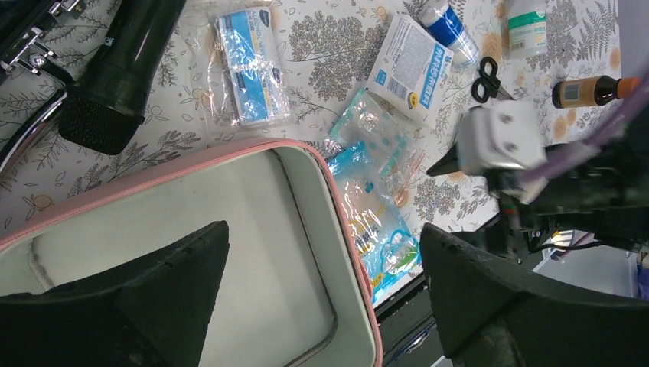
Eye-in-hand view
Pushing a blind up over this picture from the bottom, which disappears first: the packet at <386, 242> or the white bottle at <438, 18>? the packet
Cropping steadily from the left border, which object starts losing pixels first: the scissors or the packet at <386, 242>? the packet
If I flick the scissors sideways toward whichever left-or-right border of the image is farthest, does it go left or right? left
